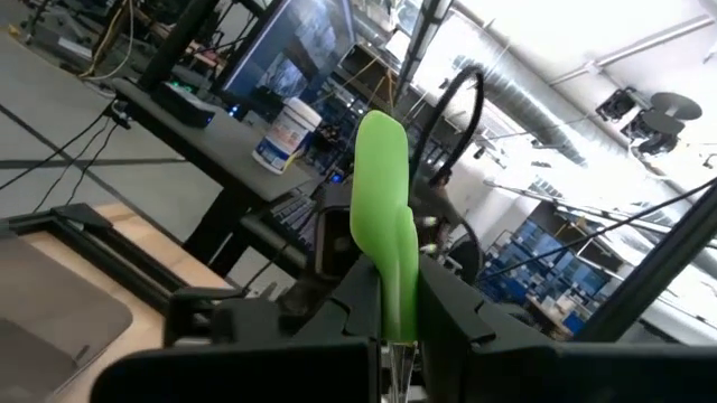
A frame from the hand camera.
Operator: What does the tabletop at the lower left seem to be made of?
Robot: Light-coloured wood
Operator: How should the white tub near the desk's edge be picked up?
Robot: Grip it gently around its sides and keep it upright in case it's open or has something inside.
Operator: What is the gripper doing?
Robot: It seems to be holding a green utensil upright between its jaws.
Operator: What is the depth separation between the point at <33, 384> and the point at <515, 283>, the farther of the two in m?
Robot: 4.60
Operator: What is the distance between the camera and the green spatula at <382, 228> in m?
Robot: 0.09
